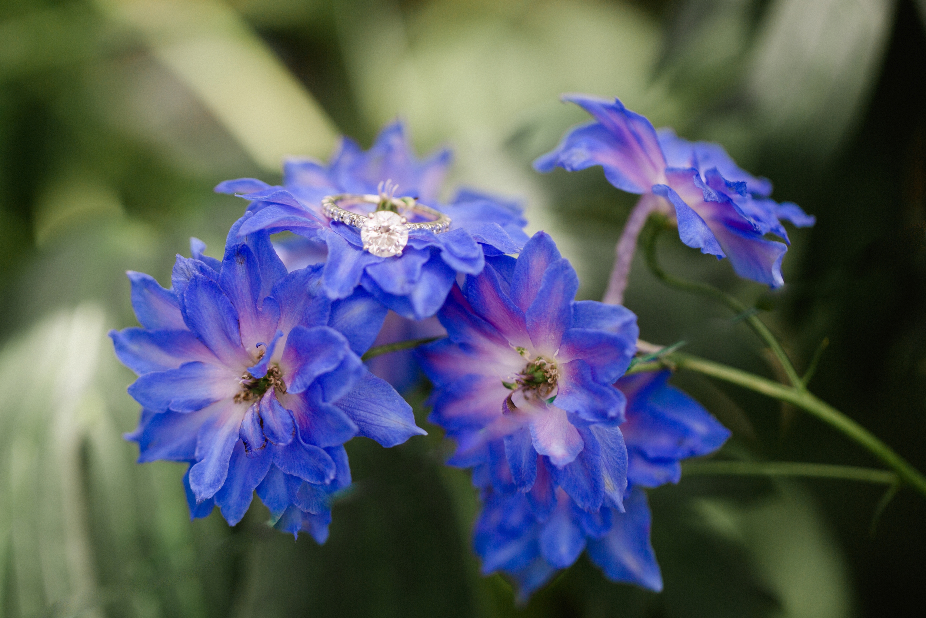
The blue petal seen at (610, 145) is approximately 1.3 cm in width.
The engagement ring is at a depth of 10.9 cm.
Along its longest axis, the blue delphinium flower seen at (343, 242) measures 4.6 cm.
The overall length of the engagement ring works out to 2.0 cm.
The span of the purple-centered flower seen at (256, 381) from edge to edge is 4.3 cm.
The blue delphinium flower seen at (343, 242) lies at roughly 10.4 cm from the camera.
